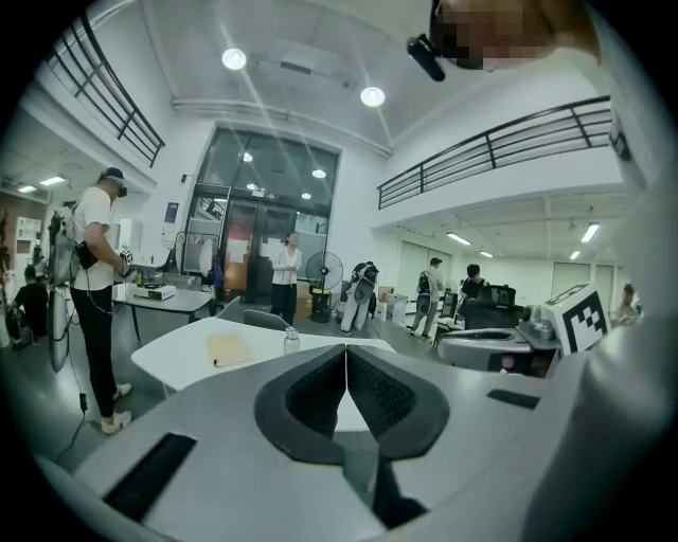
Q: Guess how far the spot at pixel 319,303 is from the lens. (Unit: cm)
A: 344.1cm.
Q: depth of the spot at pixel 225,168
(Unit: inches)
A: 114.1in.
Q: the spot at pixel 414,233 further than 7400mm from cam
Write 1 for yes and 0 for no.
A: 0
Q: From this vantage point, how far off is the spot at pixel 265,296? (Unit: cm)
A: 360.6cm.
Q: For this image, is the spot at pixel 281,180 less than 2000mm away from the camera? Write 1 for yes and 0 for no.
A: 0
